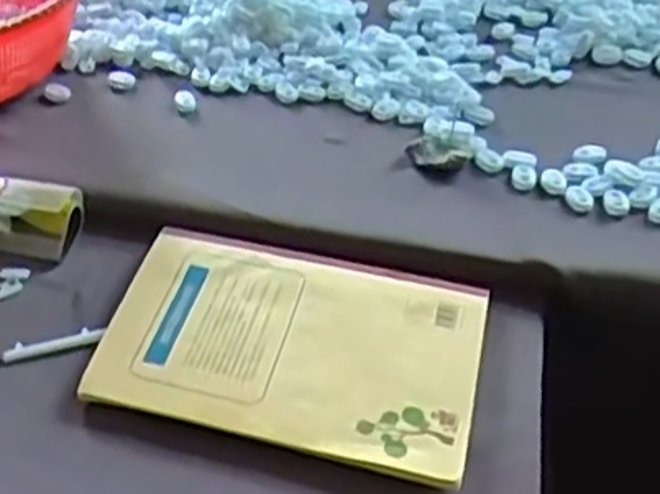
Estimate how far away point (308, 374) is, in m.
0.523
